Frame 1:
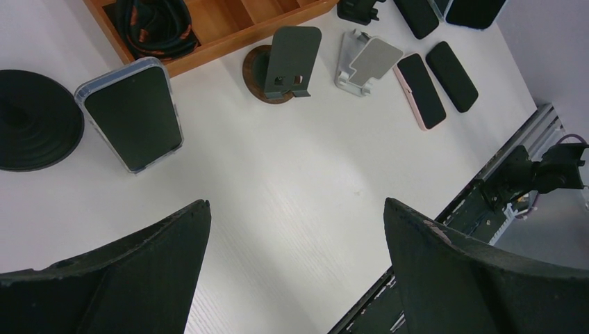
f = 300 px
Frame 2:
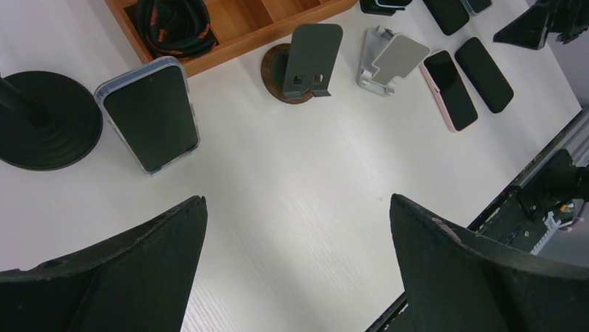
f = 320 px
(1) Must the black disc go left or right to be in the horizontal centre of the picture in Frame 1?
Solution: Right.
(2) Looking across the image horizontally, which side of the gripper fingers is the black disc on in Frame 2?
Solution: Left.
